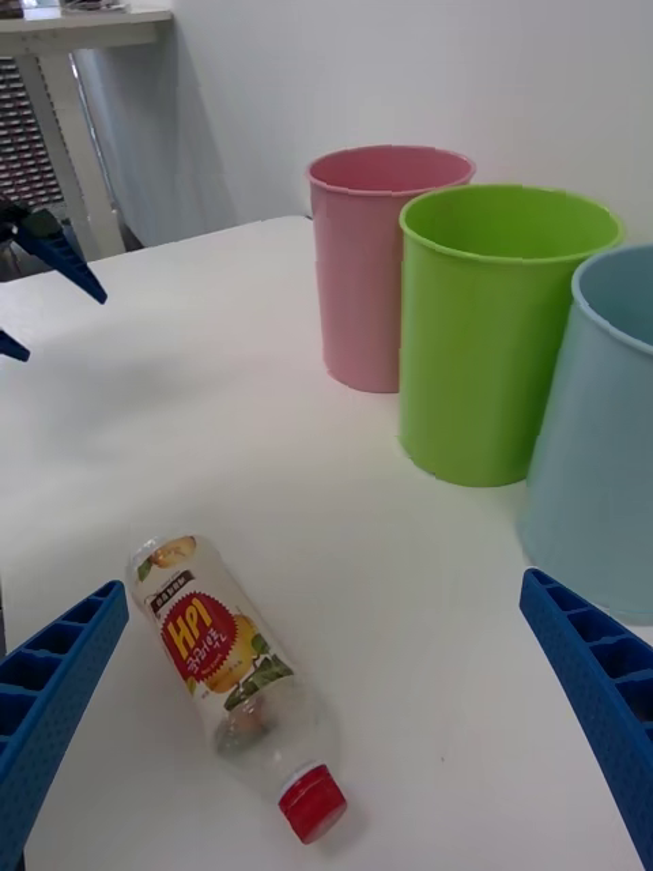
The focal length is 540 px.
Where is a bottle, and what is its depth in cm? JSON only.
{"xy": [248, 700], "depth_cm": 29.9}
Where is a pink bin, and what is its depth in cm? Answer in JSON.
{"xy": [357, 207], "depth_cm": 49.2}
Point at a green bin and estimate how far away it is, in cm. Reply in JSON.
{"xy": [486, 304], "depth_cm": 38.6}
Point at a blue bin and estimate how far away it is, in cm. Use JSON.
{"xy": [591, 479], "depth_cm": 33.8}
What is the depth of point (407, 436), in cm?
52.2
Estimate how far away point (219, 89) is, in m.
1.252
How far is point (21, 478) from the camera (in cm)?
53.4
